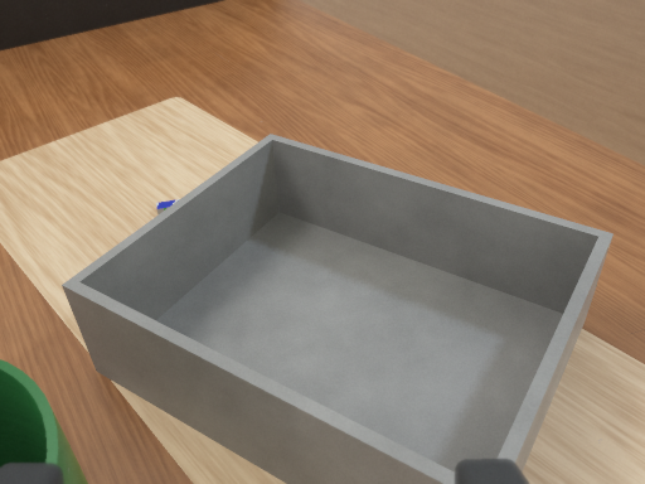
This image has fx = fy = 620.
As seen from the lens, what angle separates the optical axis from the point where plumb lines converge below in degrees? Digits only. 51
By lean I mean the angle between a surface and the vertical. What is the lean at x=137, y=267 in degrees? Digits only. 0
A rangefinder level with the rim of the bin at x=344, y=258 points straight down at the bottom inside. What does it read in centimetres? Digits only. 5.4
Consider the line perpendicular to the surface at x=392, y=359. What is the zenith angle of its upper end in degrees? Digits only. 0
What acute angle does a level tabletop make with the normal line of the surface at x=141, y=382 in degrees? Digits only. 0
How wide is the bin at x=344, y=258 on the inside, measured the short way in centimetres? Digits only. 14.9
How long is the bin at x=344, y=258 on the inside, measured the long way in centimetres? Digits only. 19.2
